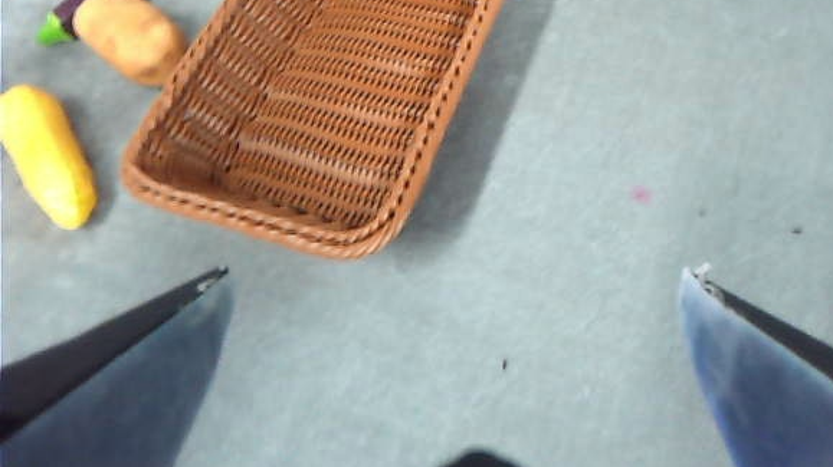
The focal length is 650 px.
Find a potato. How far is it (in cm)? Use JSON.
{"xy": [120, 25], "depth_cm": 47.3}
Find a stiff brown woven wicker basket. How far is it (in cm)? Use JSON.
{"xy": [295, 127], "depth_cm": 45.8}
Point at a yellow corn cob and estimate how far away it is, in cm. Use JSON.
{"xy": [36, 134], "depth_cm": 45.8}
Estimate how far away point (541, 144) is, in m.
0.43
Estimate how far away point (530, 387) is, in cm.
35.9
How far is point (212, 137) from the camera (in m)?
0.45
